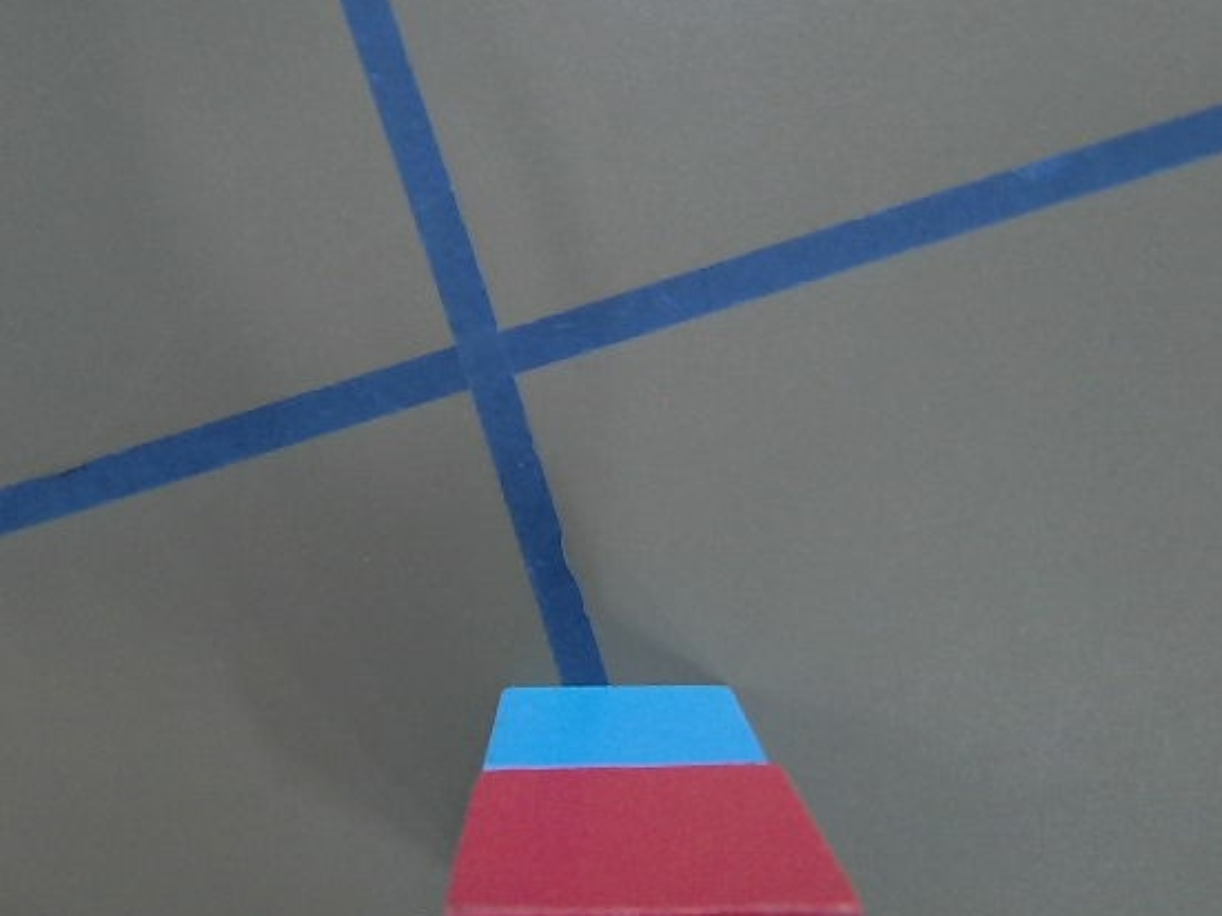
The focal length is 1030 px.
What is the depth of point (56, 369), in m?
0.225
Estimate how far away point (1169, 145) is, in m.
0.221
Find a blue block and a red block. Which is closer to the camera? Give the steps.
Blue block: pixel (688, 733), depth: about 18.6 cm
Red block: pixel (684, 852), depth: about 13.6 cm
Depths: 13.6 < 18.6
Closer: red block
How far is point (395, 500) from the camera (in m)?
0.225
